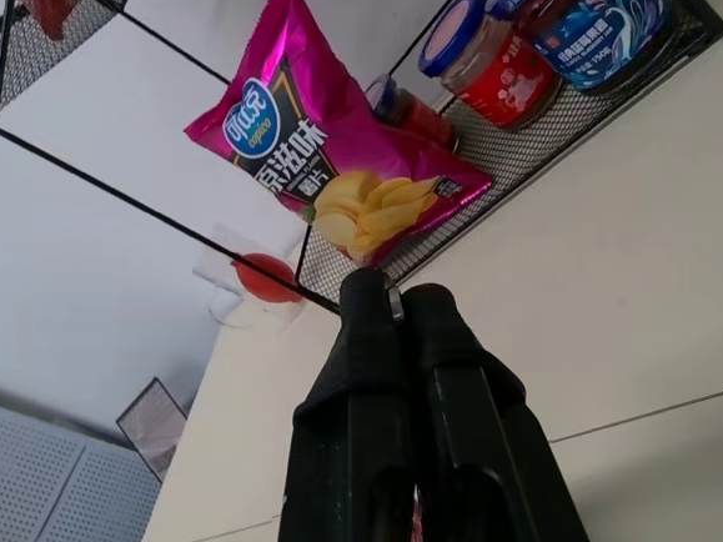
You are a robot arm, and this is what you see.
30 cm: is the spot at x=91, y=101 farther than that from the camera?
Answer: yes
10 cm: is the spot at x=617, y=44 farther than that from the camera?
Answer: yes
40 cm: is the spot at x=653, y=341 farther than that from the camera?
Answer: no
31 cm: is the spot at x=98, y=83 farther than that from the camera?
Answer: yes
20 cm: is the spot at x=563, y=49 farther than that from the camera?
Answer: yes
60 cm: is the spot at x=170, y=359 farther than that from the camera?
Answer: yes
